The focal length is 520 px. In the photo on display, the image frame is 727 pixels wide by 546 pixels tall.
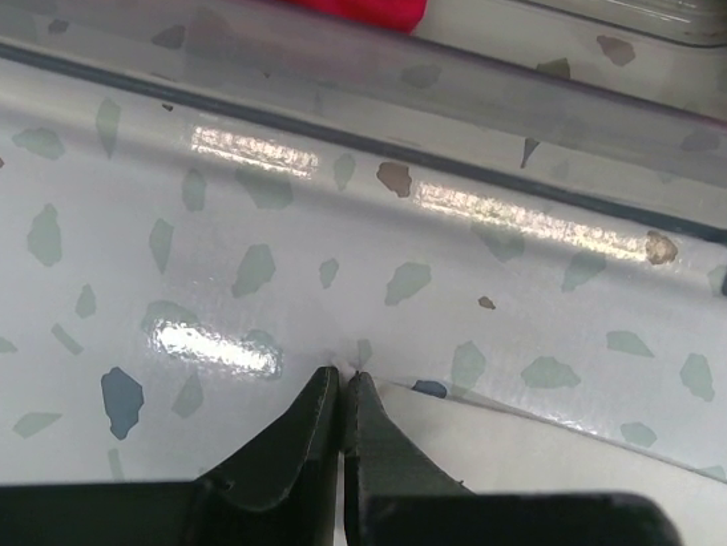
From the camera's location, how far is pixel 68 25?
5.55 inches

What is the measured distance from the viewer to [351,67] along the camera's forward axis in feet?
0.464

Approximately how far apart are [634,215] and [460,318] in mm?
57

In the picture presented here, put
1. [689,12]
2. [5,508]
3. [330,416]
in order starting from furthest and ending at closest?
[689,12] → [330,416] → [5,508]

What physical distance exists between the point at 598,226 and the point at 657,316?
0.032m

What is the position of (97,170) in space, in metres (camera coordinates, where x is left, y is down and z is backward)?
(0.074, -0.028, -0.145)

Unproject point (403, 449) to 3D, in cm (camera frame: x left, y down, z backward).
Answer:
(-0.7, 3.0, -8.7)

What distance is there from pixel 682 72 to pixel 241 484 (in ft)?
0.496

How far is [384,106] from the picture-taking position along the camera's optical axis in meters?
0.143

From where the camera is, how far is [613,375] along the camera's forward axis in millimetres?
150

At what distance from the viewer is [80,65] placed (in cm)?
14.2

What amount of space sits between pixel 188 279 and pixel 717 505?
175mm

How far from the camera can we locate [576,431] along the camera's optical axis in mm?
152

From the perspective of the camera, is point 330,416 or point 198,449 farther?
point 198,449

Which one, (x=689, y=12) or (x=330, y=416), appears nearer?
(x=330, y=416)

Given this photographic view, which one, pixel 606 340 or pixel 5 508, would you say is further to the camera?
pixel 606 340

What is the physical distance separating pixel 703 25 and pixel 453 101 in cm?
7.0

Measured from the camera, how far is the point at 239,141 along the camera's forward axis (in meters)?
0.144

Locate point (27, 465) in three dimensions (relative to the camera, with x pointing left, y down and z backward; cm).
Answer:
(10.2, 5.9, -15.5)

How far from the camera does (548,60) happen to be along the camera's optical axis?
14.1cm

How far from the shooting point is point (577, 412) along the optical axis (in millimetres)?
152

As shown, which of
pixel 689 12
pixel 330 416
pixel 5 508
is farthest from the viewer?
pixel 689 12
